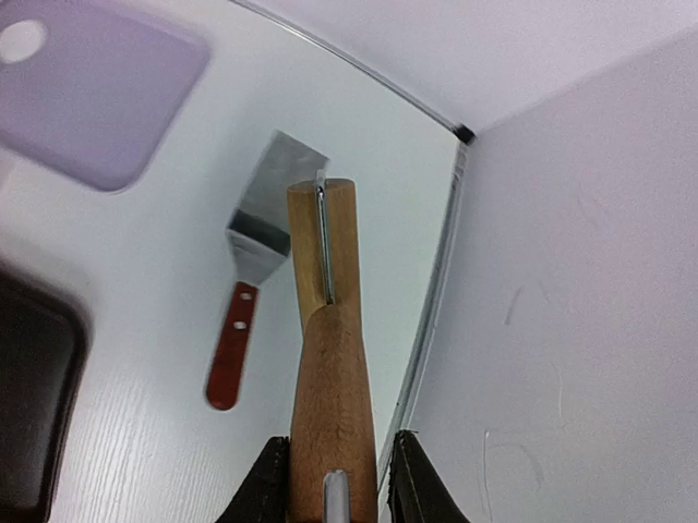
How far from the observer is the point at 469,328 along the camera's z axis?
459mm

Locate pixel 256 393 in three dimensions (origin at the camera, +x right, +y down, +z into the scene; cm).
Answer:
(-8.6, 13.4, 35.8)

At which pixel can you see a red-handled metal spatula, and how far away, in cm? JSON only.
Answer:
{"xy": [256, 251], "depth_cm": 38.2}

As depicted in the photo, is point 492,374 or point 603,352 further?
point 492,374

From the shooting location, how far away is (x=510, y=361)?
379 mm

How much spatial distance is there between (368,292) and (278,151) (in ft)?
0.63

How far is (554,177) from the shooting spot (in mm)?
437

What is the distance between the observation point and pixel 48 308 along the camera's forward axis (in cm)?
27.4

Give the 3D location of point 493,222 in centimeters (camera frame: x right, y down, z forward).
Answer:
(21.9, -5.7, 50.9)

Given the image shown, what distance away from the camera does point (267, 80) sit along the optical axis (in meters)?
0.41

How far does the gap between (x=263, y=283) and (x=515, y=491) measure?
33.2 centimetres

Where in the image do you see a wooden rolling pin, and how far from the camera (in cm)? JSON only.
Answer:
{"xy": [327, 327], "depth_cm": 13.2}

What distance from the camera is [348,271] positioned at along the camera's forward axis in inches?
6.13

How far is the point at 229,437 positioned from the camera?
0.34 meters

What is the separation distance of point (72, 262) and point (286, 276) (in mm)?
221

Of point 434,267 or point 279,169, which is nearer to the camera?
point 279,169

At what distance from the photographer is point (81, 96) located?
30.6 centimetres

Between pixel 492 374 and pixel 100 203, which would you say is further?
pixel 492 374

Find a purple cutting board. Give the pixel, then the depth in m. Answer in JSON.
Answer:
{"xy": [87, 87], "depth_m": 0.309}

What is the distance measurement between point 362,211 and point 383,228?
0.03 m
